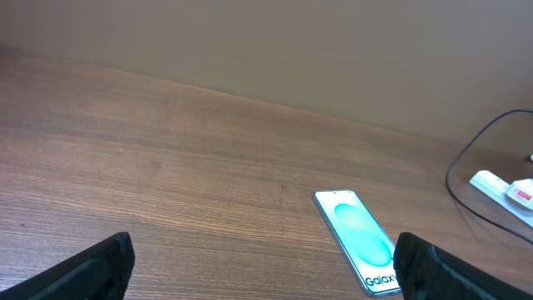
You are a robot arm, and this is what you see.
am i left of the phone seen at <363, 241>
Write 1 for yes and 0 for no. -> 1
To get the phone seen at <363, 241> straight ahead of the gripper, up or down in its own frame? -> Down.
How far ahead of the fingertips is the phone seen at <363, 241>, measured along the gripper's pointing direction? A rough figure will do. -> 7 in forward.
